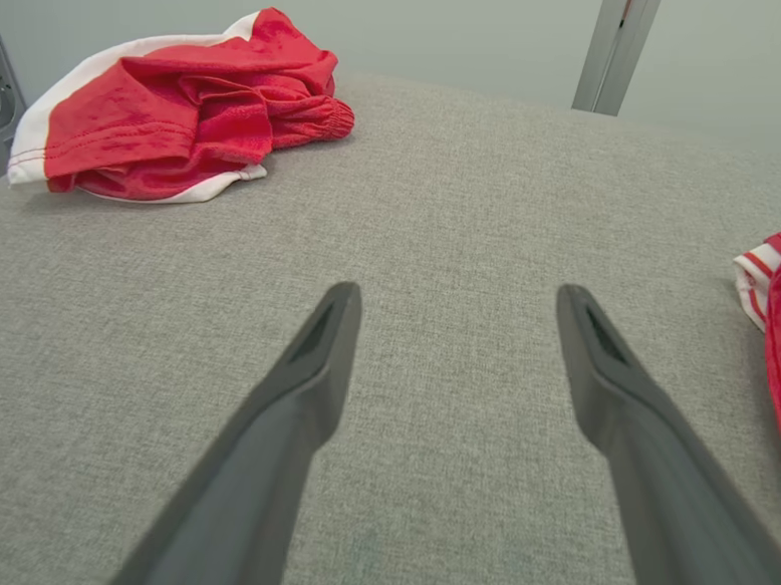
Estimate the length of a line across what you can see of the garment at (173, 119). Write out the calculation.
Real span ≈ 18.7 cm
Endpoints: (10, 159), (333, 81)
Span in the image = √((333 - 10)² + (159 - 81)²) = 332 px
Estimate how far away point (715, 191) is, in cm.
33.4
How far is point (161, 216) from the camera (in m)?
0.25
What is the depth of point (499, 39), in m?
0.70
